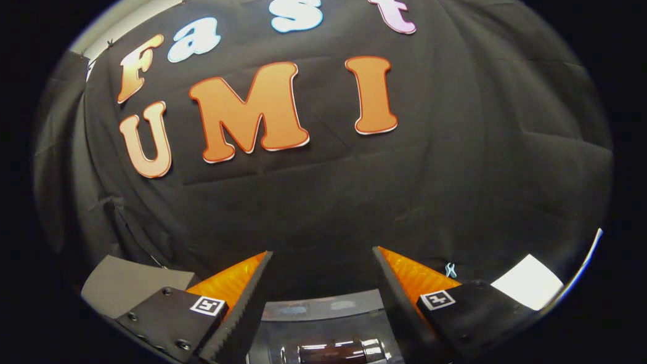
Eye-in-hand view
* **the black cloth wall at pixel x=477, y=148 z-depth:** 30.4in
* **the spot at pixel x=191, y=84 depth (from camera):** 21.2in
* **the spot at pixel x=299, y=90 camera depth:** 23.6in
* **the black cloth wall at pixel x=477, y=148 to the spot at pixel x=254, y=204 straight line:** 41.4in
* **camera depth of the spot at pixel x=271, y=196:** 27.8in
* **the spot at pixel x=426, y=198 depth from viewpoint:** 31.3in
* **distance the spot at pixel x=271, y=196 to the spot at pixel x=467, y=68:** 46.1in
